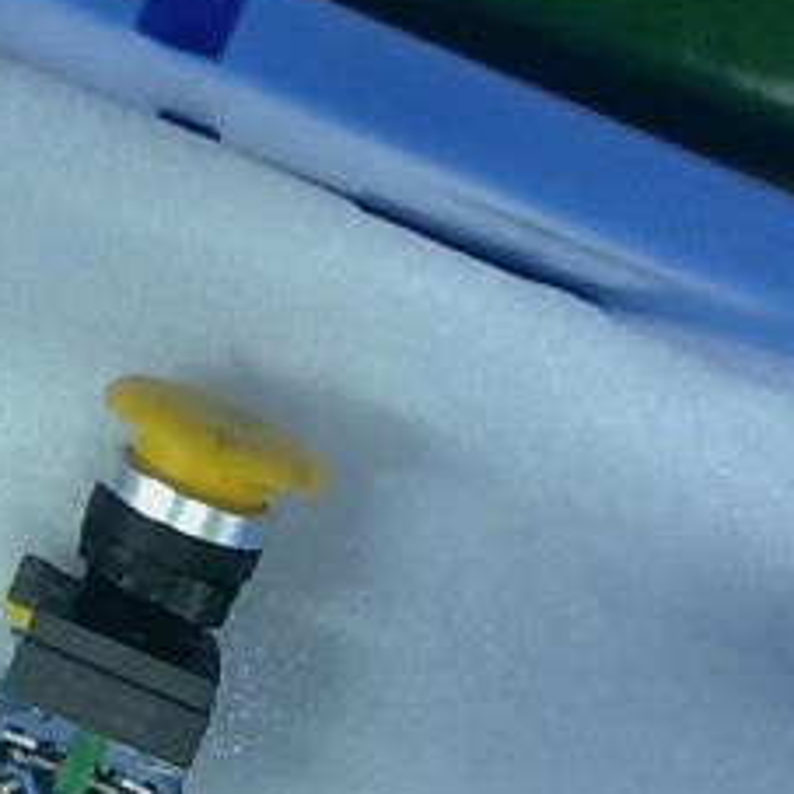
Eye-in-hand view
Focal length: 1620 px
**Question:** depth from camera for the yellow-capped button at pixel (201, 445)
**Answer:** It's 261 millimeters away.

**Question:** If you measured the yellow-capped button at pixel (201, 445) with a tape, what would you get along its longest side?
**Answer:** Around 35 millimeters long.

